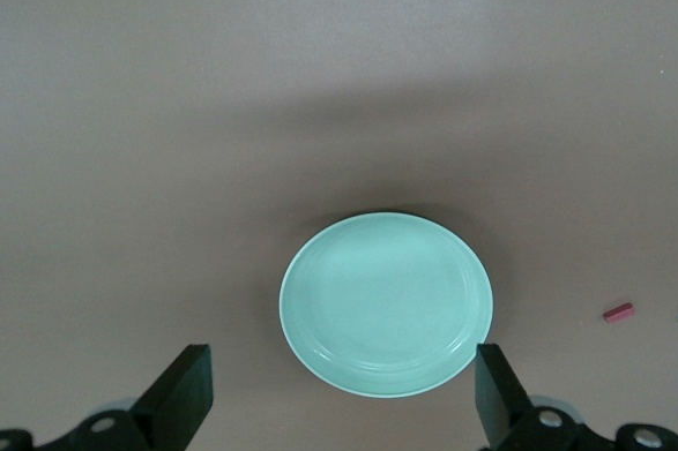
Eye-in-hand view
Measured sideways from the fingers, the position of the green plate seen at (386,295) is 2.3 centimetres right.
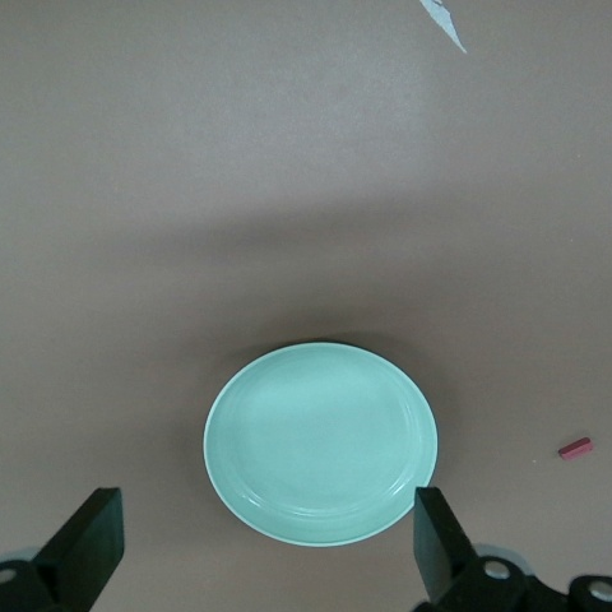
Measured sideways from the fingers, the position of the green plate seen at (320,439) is 2.7 centimetres right.
